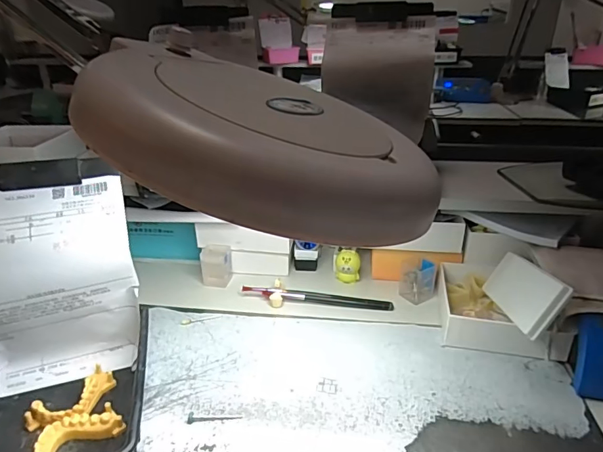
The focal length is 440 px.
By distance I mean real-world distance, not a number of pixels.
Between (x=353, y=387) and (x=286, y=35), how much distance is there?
6.650 ft

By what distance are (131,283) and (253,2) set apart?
6.397 feet

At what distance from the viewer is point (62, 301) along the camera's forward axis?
428mm

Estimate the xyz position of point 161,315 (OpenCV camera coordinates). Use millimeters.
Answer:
(-172, 110, 550)

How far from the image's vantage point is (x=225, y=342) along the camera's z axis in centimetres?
50.5

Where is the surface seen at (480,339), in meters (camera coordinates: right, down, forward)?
(0.191, 0.121, 0.475)

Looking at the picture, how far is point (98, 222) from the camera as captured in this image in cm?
42.7

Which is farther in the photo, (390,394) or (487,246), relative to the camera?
(487,246)

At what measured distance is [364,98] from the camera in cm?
61.3

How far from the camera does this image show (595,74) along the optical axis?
6.191 feet

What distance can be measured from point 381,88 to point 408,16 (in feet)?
0.347

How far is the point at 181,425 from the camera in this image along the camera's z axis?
1.317ft

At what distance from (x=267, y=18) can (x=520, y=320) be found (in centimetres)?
201.4

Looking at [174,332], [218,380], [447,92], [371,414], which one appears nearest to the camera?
[371,414]

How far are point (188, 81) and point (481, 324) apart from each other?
386 mm

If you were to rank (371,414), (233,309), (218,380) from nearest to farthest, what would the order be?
(371,414)
(218,380)
(233,309)

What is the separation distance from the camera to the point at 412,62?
59.1 cm

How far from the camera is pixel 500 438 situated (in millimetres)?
387

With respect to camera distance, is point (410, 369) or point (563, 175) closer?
point (410, 369)

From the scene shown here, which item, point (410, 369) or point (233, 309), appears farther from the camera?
point (233, 309)

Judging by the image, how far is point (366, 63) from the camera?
0.603m

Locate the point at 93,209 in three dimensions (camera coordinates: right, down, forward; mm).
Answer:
(-201, -16, 431)

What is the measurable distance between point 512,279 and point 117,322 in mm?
429
